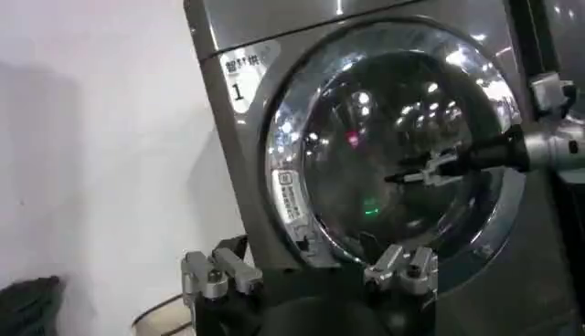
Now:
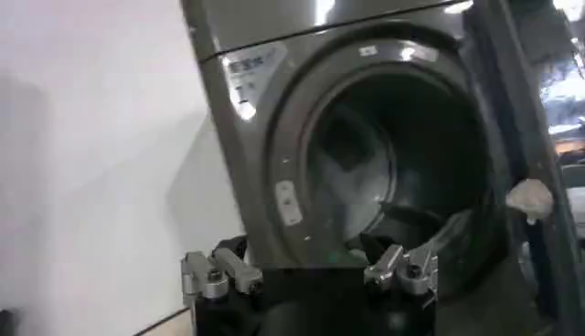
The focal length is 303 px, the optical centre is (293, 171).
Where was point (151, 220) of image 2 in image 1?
[173, 203]
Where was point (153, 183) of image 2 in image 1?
[174, 169]
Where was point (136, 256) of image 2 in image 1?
[160, 235]
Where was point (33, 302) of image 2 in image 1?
[75, 272]
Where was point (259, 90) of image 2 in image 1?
[254, 88]
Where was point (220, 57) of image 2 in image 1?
[218, 57]
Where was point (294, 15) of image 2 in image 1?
[289, 13]
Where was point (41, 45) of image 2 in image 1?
[74, 40]
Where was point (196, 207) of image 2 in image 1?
[214, 192]
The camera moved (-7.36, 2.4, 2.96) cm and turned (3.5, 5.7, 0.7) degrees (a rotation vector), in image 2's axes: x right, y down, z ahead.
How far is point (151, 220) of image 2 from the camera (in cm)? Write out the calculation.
Same point in image 1: (173, 203)
Lens distortion: small
Without the rotation = (173, 203) rotated by (-3.5, -5.7, -0.7) degrees = (136, 226)
Parallax in x = 136 − 151 = -15 px
Pixels from centre = 136 − 293 = -157 px
Depth = (focal length × move right − pixels from centre × move ahead) / parallax = (303 × (-7.36) − (-157) × 2.96) / (-15) = (-2230.08 − (-464.72)) / (-15) = -1765.36 / (-15) = 117.7 cm
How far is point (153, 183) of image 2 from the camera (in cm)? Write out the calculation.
Same point in image 1: (174, 169)
Lens distortion: small
Without the rotation = (174, 169) rotated by (-3.5, -5.7, -0.7) degrees = (138, 190)
Parallax in x = 138 − 153 = -15 px
Pixels from centre = 138 − 293 = -155 px
Depth = (focal length × move right − pixels from centre × move ahead) / parallax = (303 × (-7.36) − (-155) × 2.96) / (-15) = (-2230.08 − (-458.8)) / (-15) = -1771.28 / (-15) = 118.1 cm
